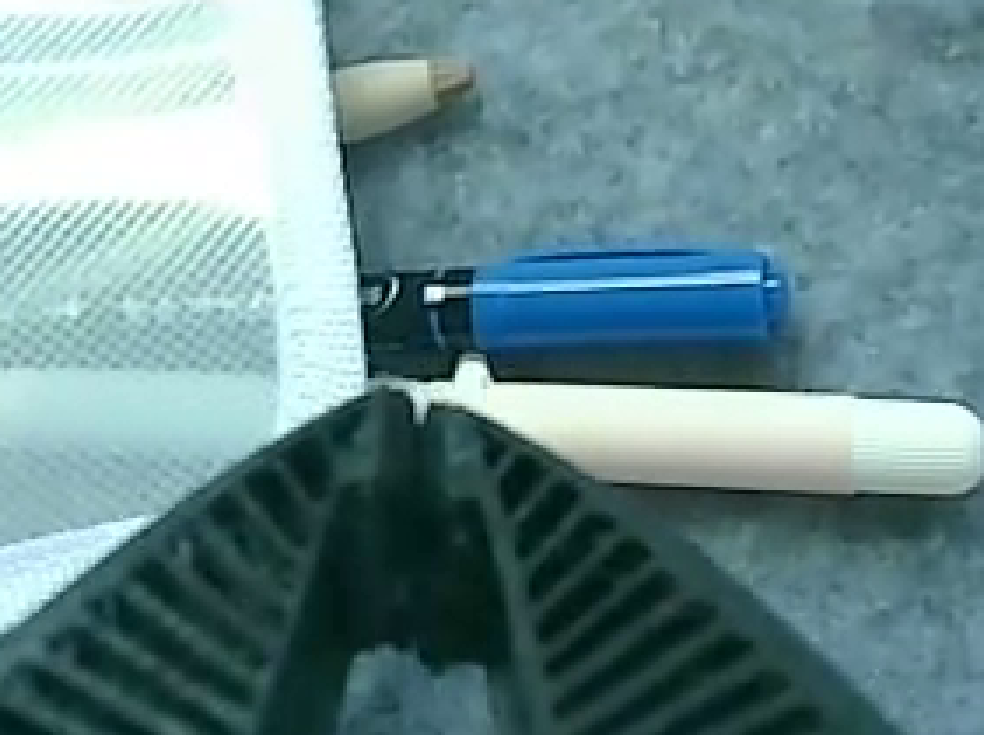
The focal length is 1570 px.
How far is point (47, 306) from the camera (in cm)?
22.9
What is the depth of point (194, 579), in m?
0.10
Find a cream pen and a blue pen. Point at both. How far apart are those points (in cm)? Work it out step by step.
Cream pen: at (719, 442), depth ≈ 19.3 cm
Blue pen: at (597, 302), depth ≈ 20.2 cm
Offset in the image plane ≈ 2.2 cm
Depth offset = 20.2 − 19.3 = 0.9 cm
Total distance = √(offset in the image plane² + depth offset²) = √(2.2² + 0.9²) = 2.4 cm
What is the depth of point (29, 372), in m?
0.22
